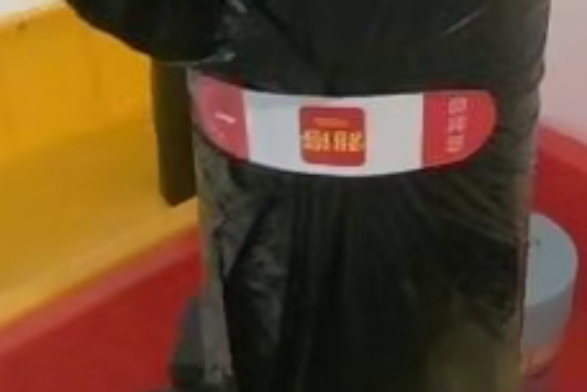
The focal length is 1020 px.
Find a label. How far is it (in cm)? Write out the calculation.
Location: (342, 137)
Endpoints: (199, 123), (488, 137)
Span in the image = sqrt((488 - 199)**2 + (137 - 123)**2) = 289 px
Actual span ~ 3.4 cm
Distance from the camera = focal length * actual span / span in the image = 1020 * 3.4 / 289 = 12.0 cm
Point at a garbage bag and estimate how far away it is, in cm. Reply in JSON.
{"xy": [365, 285], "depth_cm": 12.3}
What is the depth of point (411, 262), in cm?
12.2
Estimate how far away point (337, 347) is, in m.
0.127
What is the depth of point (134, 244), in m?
0.336
